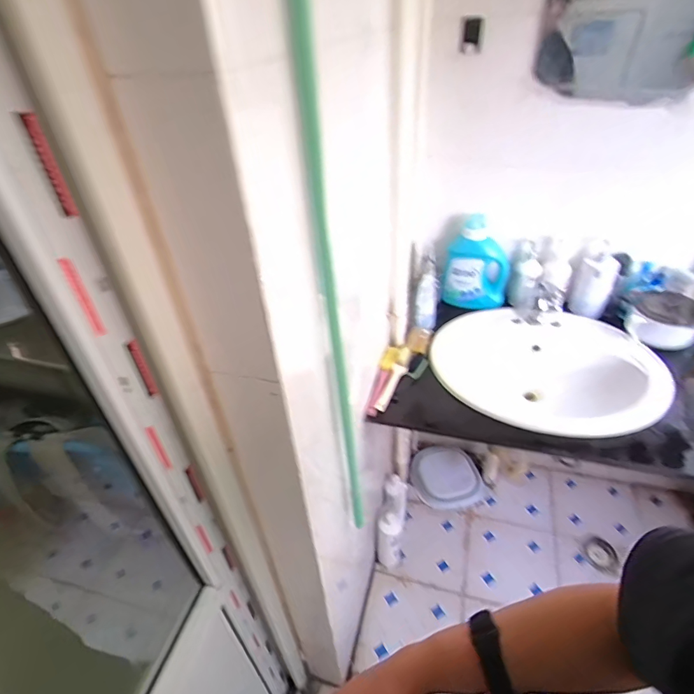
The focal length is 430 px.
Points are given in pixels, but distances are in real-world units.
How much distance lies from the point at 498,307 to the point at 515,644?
1.038m

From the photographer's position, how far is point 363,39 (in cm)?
78.1

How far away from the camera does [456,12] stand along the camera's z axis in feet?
3.262

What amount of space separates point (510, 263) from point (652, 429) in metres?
0.582

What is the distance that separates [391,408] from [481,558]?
87.2 centimetres

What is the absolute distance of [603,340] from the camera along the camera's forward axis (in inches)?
44.31

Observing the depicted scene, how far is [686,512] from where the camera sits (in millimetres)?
1567

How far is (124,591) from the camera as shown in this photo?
1498 mm

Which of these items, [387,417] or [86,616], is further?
[86,616]

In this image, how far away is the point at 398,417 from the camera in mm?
999

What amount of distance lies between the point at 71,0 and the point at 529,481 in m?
1.843

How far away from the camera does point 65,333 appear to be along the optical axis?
38.6 cm

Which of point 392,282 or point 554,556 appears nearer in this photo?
point 392,282

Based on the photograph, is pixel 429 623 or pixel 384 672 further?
pixel 429 623

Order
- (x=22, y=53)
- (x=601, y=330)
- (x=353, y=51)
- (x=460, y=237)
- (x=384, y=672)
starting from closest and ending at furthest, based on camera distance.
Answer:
(x=22, y=53) → (x=384, y=672) → (x=353, y=51) → (x=601, y=330) → (x=460, y=237)

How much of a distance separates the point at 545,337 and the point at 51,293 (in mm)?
1155

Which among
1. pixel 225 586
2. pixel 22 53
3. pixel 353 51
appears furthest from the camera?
pixel 353 51

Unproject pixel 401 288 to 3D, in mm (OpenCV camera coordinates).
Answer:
(144, -156, 1137)

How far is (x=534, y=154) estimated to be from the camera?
130.0 centimetres

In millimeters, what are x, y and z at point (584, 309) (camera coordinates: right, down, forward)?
(694, -111, 1255)

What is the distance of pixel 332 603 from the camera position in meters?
1.342

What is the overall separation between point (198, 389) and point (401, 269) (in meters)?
0.713

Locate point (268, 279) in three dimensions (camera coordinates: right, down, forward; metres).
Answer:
(-0.103, -0.088, 0.562)
